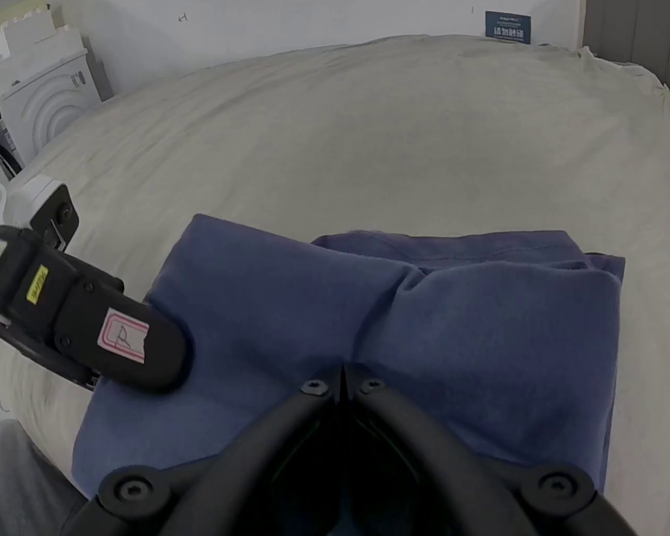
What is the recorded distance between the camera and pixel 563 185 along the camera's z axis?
186mm

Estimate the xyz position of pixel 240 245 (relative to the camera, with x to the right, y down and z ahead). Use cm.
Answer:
(-4.5, -1.0, 13.7)

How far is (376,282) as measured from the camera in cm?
12.0

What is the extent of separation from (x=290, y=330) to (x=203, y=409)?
55 mm

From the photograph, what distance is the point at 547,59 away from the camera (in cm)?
44.0

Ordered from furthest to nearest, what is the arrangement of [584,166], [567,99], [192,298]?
[567,99], [584,166], [192,298]

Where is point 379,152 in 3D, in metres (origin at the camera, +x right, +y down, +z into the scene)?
(0.039, -0.102, 0.250)

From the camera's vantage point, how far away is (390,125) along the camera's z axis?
28.0cm

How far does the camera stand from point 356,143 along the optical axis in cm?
26.5

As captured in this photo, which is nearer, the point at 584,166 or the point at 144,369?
the point at 144,369

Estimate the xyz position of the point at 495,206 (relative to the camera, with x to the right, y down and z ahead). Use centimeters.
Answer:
(11.3, -4.1, 18.6)

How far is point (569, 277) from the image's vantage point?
9.7 cm

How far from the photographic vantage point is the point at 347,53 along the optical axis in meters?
0.607

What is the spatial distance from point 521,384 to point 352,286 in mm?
76

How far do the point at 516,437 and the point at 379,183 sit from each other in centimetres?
19.0

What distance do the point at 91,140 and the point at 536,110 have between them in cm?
88.1

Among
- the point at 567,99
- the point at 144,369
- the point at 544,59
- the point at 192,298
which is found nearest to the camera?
the point at 144,369

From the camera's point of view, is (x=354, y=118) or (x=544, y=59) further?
(x=544, y=59)

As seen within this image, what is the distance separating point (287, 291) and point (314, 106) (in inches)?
12.12

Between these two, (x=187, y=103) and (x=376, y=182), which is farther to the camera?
(x=187, y=103)

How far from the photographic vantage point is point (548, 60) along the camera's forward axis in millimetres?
434

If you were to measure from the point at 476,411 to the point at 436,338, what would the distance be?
1.25 inches

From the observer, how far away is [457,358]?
3.87 inches
